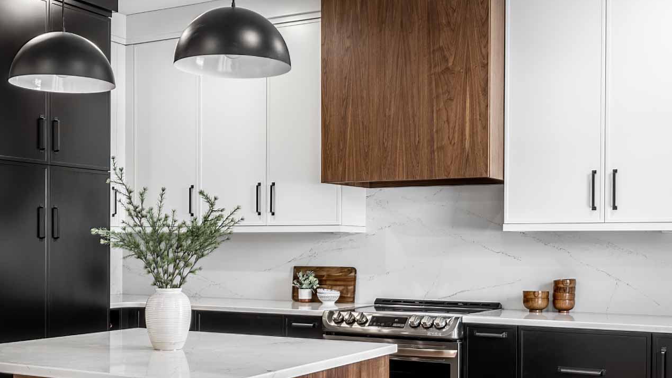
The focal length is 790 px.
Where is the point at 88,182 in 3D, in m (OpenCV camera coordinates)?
(-1.36, -0.04, 4.37)

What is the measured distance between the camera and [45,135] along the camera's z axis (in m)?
4.12

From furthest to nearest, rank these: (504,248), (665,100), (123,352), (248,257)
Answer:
(248,257) → (504,248) → (665,100) → (123,352)

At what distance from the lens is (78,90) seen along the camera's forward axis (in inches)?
121

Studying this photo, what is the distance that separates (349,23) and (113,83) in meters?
1.72

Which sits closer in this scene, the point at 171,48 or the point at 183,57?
the point at 183,57

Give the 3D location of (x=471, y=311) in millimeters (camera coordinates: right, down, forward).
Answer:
(704, 639, 4133)

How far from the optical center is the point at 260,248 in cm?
516

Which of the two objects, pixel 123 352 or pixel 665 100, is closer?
pixel 123 352

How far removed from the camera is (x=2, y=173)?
3.88m

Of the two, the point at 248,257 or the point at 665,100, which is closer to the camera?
the point at 665,100

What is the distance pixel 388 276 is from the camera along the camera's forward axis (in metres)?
4.70

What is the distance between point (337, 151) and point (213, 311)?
118cm

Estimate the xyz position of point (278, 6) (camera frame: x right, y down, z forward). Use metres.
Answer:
(-0.34, -1.09, 4.72)

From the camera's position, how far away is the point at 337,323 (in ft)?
13.5

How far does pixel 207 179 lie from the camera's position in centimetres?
489

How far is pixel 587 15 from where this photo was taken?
12.7 ft

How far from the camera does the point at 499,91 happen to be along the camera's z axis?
4039mm

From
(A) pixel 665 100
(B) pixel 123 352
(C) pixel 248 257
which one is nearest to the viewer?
(B) pixel 123 352

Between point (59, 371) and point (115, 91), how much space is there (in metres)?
3.31

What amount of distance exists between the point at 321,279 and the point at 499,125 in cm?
152

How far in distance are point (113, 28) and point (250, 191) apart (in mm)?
1478

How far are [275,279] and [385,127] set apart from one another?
144 cm
